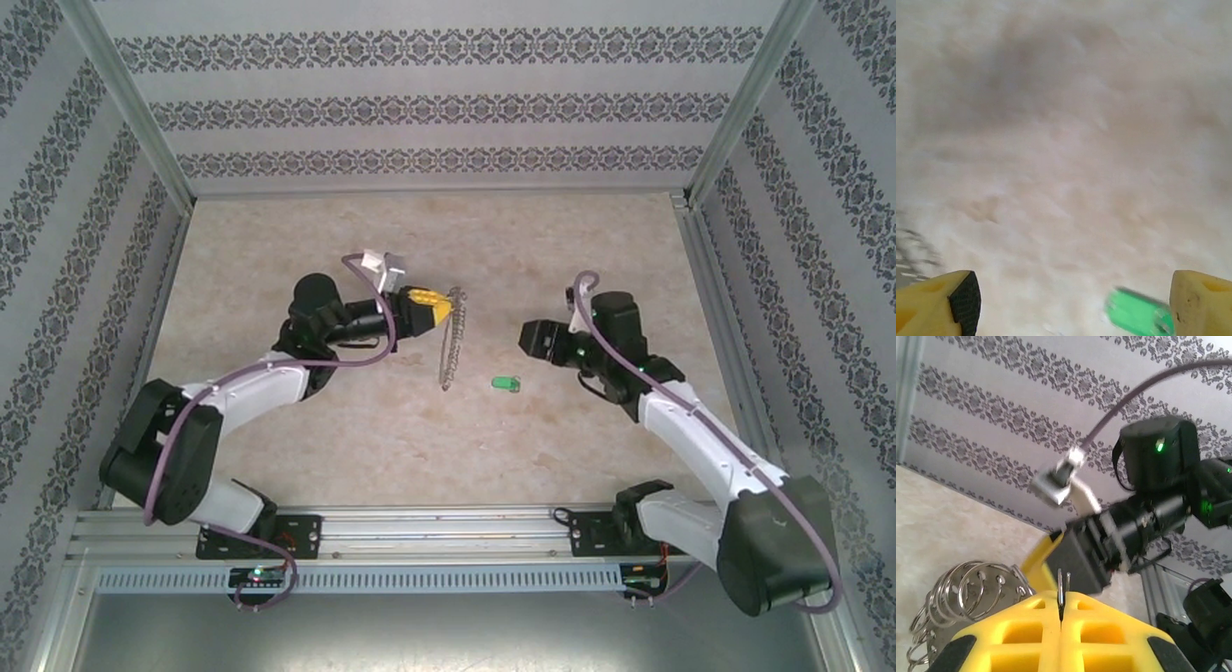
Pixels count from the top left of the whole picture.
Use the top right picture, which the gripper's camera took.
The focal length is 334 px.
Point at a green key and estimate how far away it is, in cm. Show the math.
Location: (1140, 316)
Edges: (1136, 334), (1162, 302)
Size in pixels = sqrt((1162 - 1136)^2 + (334 - 302)^2) = 41 px
Physical size ≈ 2.6 cm
Distance from the camera = focal length * physical size / size in pixels = 334 * 2.6 / 41 = 21.2 cm
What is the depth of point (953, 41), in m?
0.47
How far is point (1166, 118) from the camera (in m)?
0.25
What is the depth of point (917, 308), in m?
0.07
